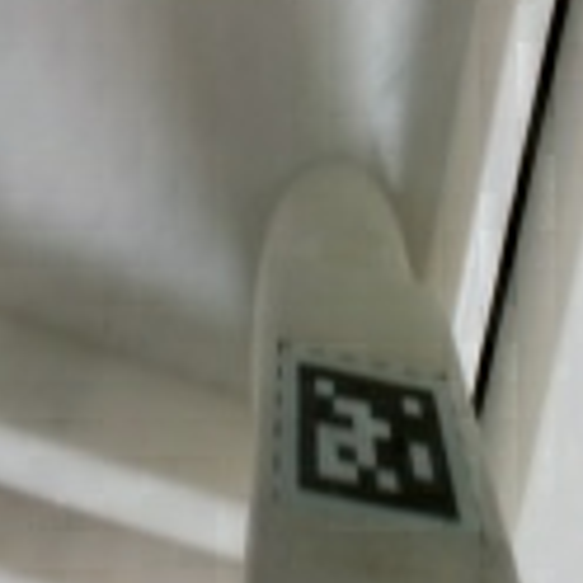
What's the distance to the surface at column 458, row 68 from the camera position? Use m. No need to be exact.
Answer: 0.15 m
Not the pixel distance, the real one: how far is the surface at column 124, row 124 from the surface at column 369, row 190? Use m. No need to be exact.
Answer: 0.05 m
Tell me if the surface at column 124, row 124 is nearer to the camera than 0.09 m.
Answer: nope
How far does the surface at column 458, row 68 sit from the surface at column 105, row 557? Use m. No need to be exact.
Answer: 0.09 m
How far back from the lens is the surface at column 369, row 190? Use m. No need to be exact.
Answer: 0.15 m
